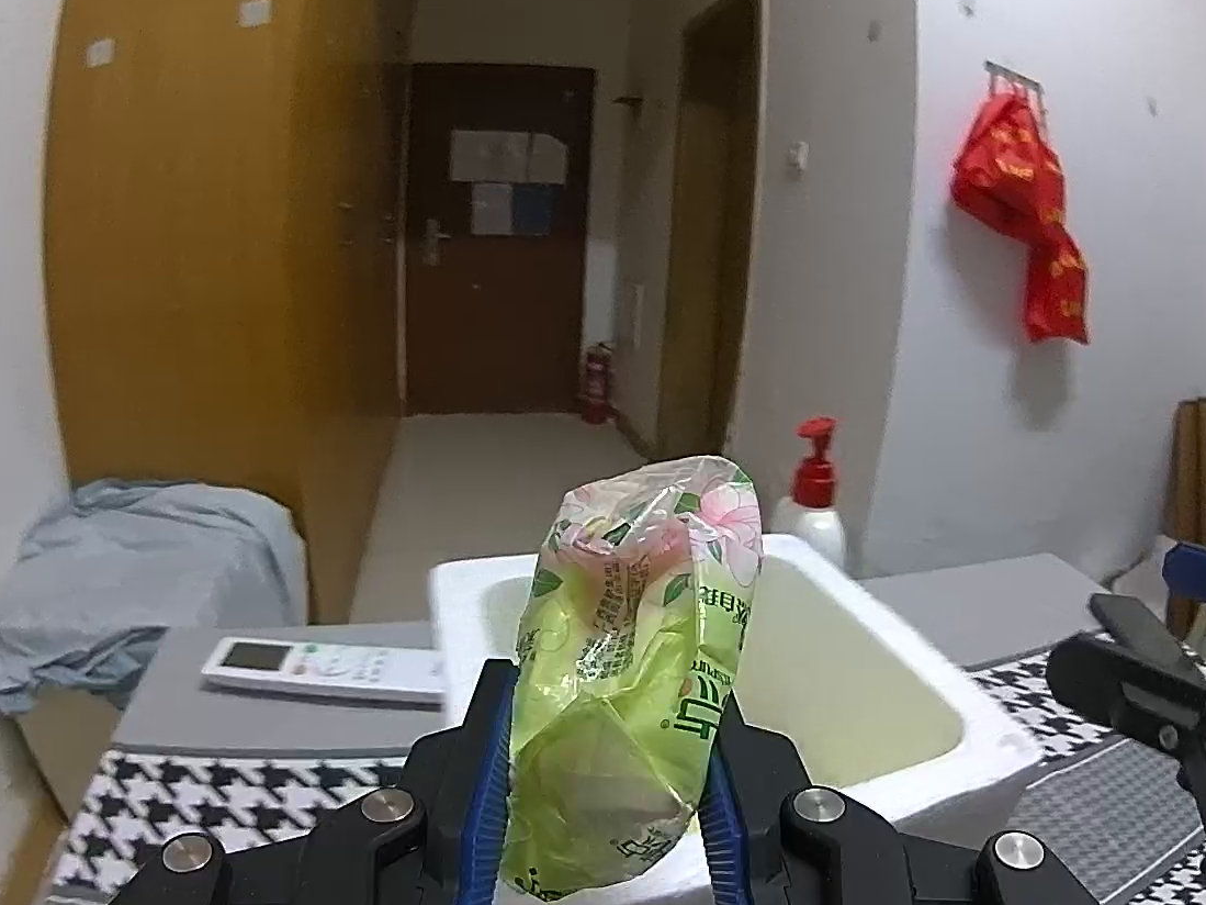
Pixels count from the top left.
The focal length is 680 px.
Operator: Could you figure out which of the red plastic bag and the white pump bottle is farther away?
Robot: Of the red plastic bag and the white pump bottle, the camera is farther from the red plastic bag.
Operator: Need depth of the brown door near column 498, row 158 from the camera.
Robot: Judging by eye, the brown door near column 498, row 158 is 339.9 cm from the camera.
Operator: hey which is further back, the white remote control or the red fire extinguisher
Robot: Of the white remote control and the red fire extinguisher, the more remote from the camera is the red fire extinguisher.
